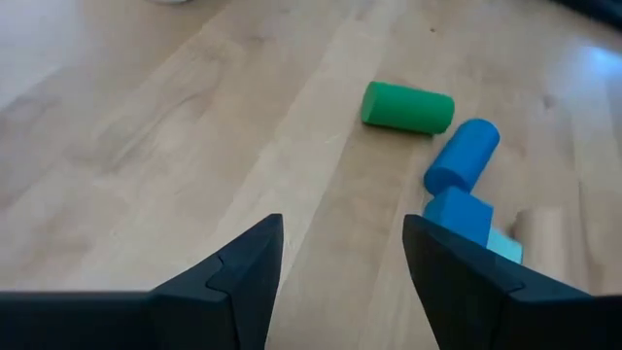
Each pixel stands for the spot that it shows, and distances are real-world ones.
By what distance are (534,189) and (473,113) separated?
78mm

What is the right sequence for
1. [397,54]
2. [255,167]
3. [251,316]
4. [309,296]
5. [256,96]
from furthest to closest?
[397,54]
[256,96]
[255,167]
[309,296]
[251,316]

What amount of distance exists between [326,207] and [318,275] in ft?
0.137

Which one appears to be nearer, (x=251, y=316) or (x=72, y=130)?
(x=251, y=316)

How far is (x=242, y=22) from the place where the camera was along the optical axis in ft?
0.855

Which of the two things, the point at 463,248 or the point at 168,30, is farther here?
the point at 168,30

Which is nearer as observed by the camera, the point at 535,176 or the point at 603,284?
the point at 603,284

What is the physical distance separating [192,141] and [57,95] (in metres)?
0.086

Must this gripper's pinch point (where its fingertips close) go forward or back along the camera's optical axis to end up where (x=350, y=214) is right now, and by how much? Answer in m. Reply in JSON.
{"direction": "forward", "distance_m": 0.086}

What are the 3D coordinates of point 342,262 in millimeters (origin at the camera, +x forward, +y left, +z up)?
(179, -17, -48)

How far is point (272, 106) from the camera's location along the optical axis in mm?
224

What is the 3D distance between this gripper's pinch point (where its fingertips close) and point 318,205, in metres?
0.084

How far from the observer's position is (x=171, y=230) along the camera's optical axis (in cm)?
16.7

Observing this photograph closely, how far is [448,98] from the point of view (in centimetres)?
22.6

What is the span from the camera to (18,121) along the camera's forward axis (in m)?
0.177

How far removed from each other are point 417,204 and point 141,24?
0.788 feet

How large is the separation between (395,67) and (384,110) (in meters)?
0.082

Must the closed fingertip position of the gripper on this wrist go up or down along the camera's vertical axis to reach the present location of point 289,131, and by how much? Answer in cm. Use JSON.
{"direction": "up", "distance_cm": 5.1}

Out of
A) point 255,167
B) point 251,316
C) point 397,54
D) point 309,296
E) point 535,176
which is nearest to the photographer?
point 251,316

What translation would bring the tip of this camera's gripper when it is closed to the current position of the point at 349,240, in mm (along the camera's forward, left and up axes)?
(77, -11, -18)

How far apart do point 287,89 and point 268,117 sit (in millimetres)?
31

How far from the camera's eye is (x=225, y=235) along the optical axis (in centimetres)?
17.2

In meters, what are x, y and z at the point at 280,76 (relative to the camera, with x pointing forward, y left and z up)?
(0.240, 0.025, 0.078)

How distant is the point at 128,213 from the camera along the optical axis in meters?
0.166

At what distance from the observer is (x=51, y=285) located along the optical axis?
14.3cm

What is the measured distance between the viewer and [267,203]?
0.187 metres

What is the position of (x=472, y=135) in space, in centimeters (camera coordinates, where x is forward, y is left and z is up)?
(21.6, -11.0, 2.9)
